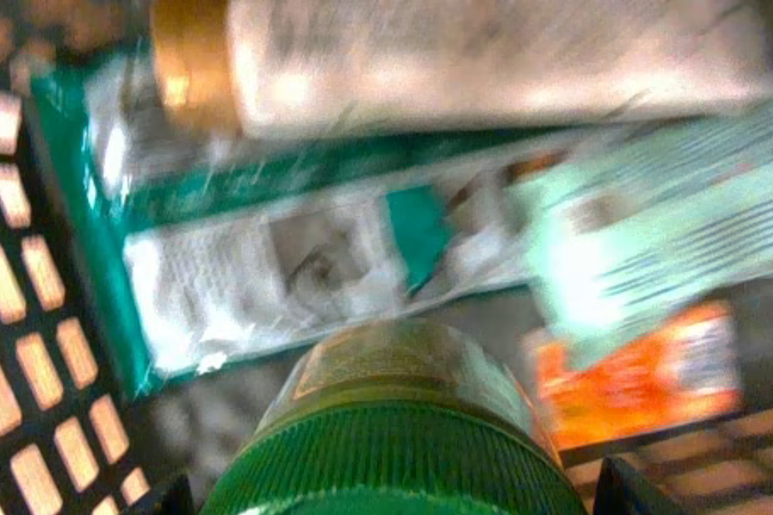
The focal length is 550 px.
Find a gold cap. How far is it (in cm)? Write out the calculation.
Pixel: (192, 58)
Endpoints: (154, 70), (230, 62)
Size in pixels = sqrt((230 - 154)^2 + (70 - 62)^2) = 76 px
Physical size ≈ 2.6 cm
Depth = focal length * physical size / size in pixels = 550 * 2.6 / 76 = 18.8 cm
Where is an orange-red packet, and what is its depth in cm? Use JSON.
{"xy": [663, 384], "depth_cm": 23.3}
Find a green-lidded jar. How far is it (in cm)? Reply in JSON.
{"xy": [391, 503], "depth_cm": 6.3}
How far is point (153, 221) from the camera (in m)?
0.22
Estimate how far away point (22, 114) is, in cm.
21.5
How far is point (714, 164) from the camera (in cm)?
20.8
